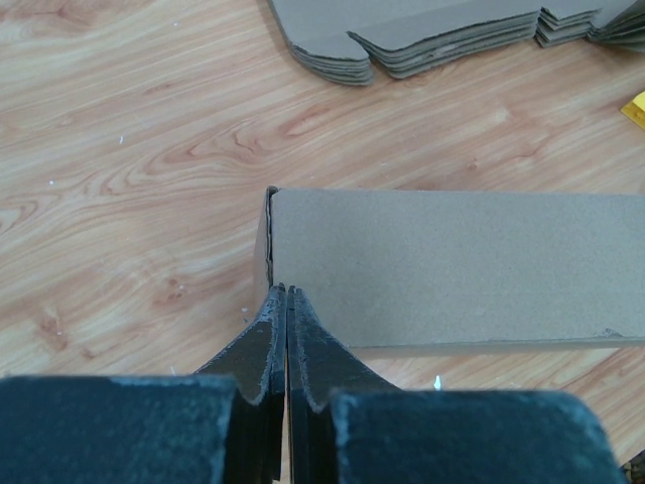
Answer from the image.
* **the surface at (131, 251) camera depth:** 32.5 centimeters
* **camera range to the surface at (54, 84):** 35.3 centimeters
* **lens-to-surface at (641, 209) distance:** 18.9 centimeters
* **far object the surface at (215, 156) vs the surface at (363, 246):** The surface at (215, 156)
